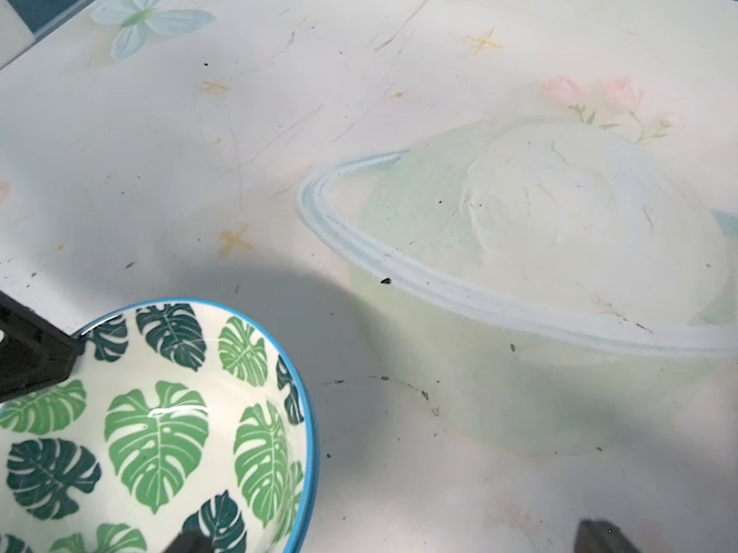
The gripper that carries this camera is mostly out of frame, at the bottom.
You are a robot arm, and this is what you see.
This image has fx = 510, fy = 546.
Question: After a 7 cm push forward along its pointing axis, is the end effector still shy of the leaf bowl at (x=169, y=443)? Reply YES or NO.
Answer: YES

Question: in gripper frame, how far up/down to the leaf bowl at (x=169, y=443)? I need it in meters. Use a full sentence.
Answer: The up/down move of the end effector in its own frame that lines it up with the leaf bowl at (x=169, y=443) is 0.081 m down.

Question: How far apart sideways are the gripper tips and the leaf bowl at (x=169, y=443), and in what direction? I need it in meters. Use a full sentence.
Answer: Laterally, the leaf bowl at (x=169, y=443) lies away from the gripper tips by 0.093 m left.

